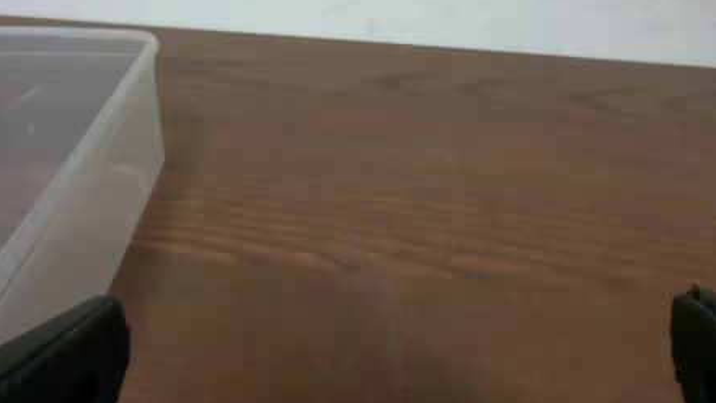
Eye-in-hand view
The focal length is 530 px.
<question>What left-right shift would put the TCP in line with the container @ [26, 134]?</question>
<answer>Roughly 295 mm to the left.</answer>
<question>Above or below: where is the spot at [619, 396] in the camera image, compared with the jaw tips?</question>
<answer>The spot at [619, 396] appears below the jaw tips in the camera image.</answer>
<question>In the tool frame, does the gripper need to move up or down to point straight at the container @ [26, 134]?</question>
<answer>You'd move down.</answer>
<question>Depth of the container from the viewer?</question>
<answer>Depth: 397 mm.</answer>
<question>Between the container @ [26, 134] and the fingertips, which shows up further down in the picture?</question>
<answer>The fingertips are further down in the picture.</answer>
